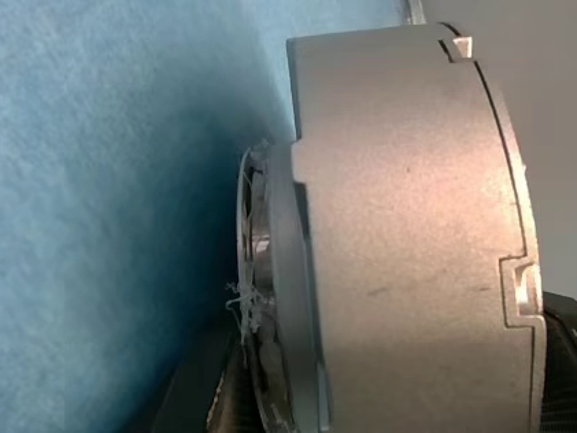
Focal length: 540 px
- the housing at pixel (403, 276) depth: 0.068 m
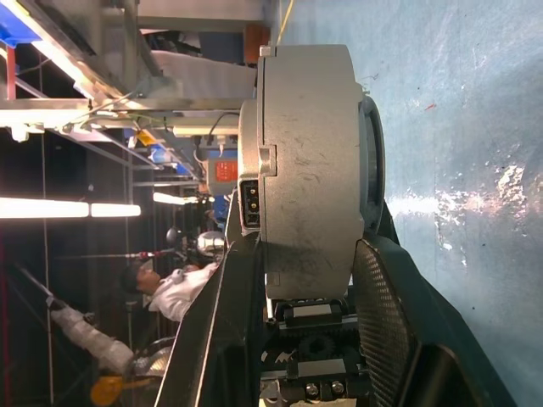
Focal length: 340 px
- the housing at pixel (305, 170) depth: 0.087 m
